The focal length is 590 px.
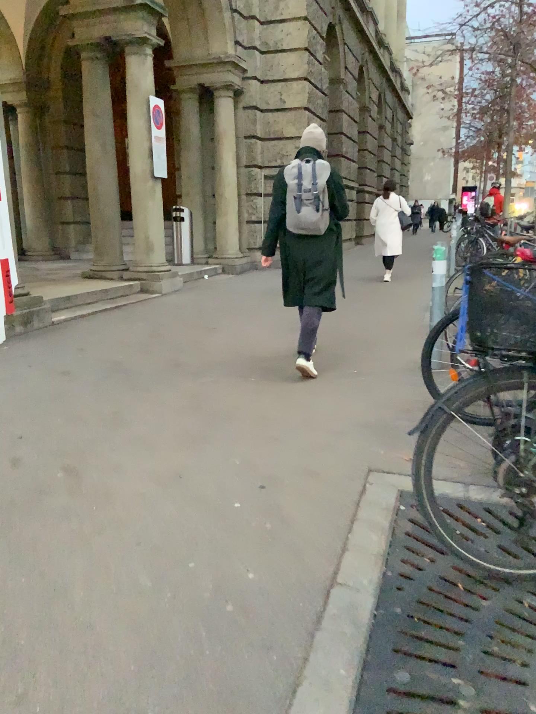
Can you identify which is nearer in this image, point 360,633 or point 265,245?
point 360,633

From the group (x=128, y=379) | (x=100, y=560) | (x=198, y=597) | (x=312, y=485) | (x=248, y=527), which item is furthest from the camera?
(x=128, y=379)

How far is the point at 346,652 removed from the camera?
1.66 metres

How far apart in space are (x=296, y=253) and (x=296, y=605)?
289 centimetres

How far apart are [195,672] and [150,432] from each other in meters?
1.74

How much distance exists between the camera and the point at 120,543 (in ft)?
7.08

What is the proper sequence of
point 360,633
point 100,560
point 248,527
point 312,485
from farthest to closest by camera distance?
point 312,485 → point 248,527 → point 100,560 → point 360,633

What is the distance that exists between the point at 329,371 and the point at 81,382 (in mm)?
1757

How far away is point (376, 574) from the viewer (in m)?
2.01

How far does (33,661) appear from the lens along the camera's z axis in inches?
63.3

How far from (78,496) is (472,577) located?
1.57 m

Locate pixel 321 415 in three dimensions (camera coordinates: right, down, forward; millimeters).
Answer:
(318, 390, 3479)

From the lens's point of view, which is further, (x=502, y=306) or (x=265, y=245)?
(x=265, y=245)

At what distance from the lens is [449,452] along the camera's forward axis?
9.61 ft

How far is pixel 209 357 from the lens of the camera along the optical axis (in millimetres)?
4680

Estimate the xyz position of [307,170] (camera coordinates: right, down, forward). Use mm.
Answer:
(283, -1258, 4164)

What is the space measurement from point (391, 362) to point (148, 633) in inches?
125

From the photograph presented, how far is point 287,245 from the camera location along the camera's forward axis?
4.33 m

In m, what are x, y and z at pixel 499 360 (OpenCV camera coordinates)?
(0.72, 0.03, 1.83)

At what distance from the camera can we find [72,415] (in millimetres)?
3432

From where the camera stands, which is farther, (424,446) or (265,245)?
(265,245)

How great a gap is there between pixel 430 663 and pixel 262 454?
144 centimetres

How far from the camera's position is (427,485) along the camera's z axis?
204 cm
